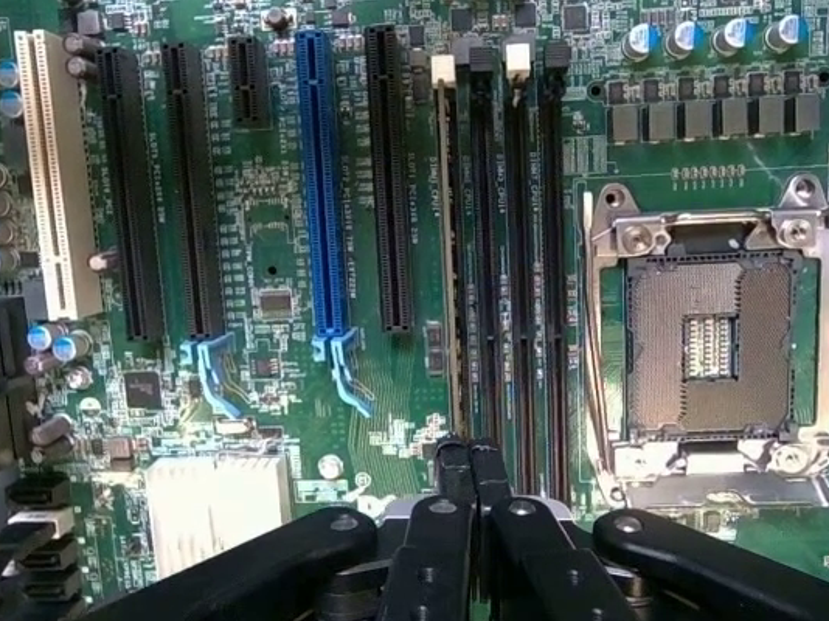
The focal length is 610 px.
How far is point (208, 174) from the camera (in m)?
0.19
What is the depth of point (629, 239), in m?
0.18
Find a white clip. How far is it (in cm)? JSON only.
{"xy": [443, 64], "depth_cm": 16.5}
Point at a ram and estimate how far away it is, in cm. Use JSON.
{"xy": [450, 263], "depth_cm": 18.6}
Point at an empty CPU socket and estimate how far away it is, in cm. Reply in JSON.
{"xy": [705, 345], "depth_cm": 18.7}
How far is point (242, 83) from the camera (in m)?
0.18
